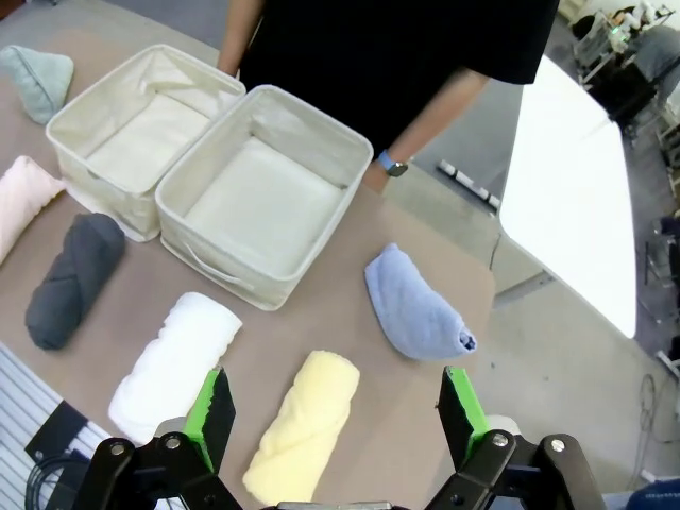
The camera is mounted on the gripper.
lens-to-yellow roll @ <300, 427> distance: 469 millimeters.
direct distance the blue towel @ <413, 306>–the yellow roll @ <300, 427>: 232 millimeters.
3D distance between the spot at pixel <92, 405> and the spot at pixel <140, 56>: 570 millimeters.
